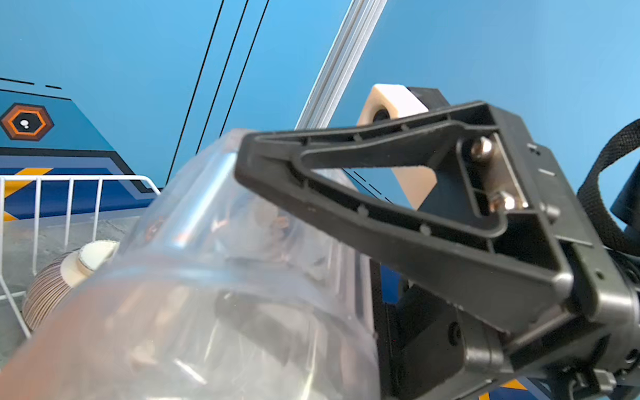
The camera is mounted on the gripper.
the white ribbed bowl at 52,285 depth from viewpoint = 0.355 m.
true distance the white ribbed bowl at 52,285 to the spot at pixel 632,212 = 0.438 m.
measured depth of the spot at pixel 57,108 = 0.468 m.
